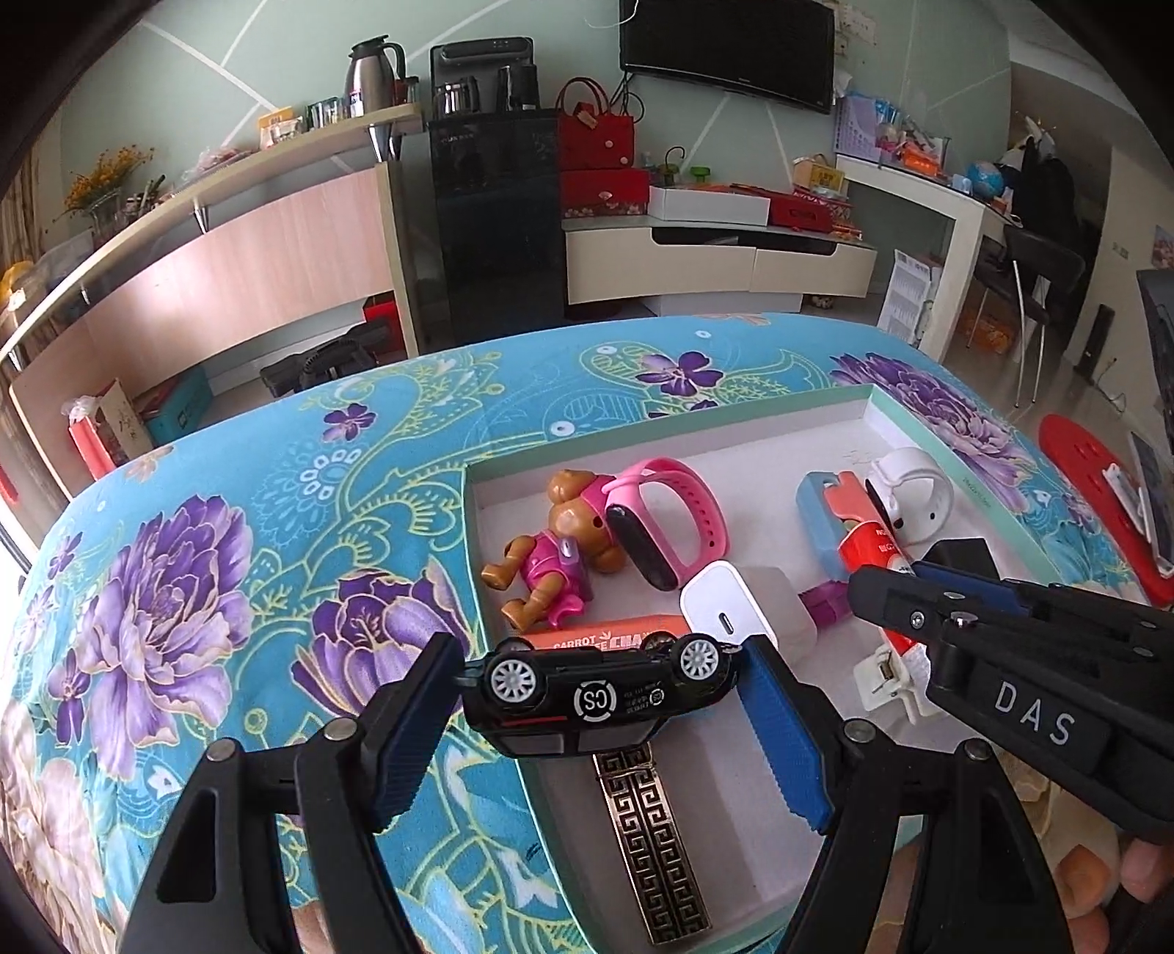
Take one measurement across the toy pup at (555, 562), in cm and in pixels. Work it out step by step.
Real size ≈ 6.5 cm
Opposite edges: (510, 623), (605, 497)
Apparent size = √((605 - 510)² + (623 - 497)²) = 158 px
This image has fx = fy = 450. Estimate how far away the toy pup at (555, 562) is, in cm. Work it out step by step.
Depth = focal length × real size / apparent size = 450 × 6.5 / 158 = 18.5 cm
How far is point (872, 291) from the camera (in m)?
1.66
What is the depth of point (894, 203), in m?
1.46
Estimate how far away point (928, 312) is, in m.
1.24
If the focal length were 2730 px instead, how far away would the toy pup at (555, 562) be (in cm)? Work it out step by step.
Depth = focal length × real size / apparent size = 2730 × 6.5 / 158 = 112.3 cm
